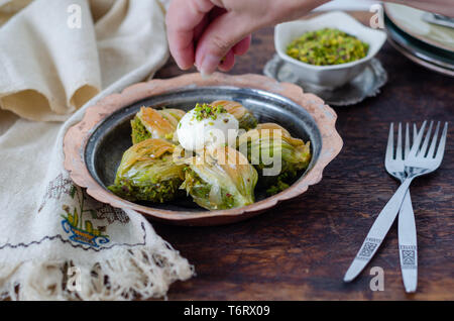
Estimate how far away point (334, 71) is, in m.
0.70
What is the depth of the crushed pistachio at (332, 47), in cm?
69.5
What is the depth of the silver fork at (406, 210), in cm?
51.0
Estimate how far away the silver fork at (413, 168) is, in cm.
53.6
